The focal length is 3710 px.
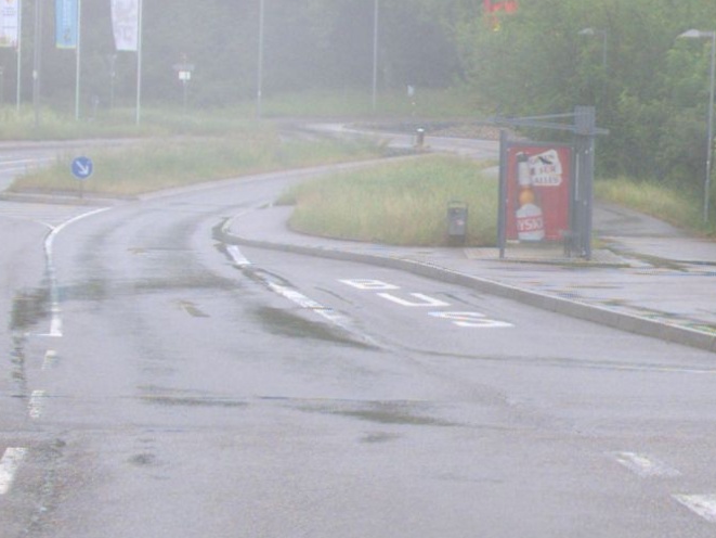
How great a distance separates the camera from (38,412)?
25100 mm

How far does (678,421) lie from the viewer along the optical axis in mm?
24502

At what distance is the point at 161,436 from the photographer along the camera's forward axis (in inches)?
905

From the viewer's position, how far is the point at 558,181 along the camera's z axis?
68.9 meters

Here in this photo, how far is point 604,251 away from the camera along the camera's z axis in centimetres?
6450

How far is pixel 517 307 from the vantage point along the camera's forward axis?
4436 cm

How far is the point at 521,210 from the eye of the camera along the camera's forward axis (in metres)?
73.0

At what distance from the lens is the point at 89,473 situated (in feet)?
66.8

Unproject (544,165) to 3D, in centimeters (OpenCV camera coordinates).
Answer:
(345, -192, 6885)

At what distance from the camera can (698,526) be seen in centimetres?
1740
